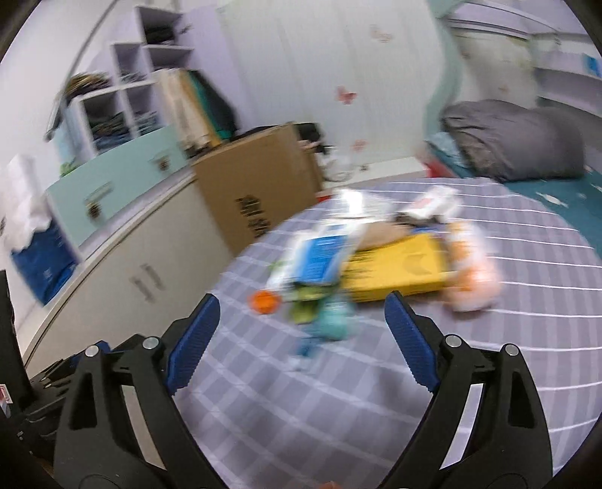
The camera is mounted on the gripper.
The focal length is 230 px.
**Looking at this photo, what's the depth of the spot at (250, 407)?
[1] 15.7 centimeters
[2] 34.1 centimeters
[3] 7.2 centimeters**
[1]

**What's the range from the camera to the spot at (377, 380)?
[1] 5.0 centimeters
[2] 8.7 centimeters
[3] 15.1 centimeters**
[3]

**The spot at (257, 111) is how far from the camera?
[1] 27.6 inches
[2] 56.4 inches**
[2]

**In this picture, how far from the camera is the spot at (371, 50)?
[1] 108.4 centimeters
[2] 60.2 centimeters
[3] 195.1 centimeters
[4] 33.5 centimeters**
[1]

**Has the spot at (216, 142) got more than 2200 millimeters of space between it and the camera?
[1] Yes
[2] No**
[2]

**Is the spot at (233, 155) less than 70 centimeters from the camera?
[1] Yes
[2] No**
[2]

